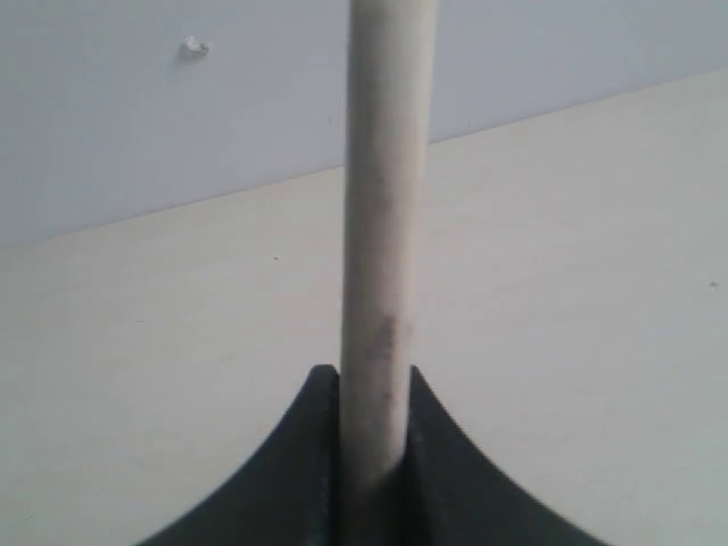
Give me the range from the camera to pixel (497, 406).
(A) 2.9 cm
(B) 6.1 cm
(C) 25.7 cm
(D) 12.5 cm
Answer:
C
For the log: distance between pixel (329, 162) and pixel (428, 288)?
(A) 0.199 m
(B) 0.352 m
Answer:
A
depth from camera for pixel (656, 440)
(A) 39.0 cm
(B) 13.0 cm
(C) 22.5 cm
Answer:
C
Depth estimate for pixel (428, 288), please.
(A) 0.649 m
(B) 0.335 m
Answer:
B
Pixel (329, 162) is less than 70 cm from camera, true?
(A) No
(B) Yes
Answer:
B
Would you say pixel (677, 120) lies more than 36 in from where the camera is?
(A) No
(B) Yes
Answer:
A
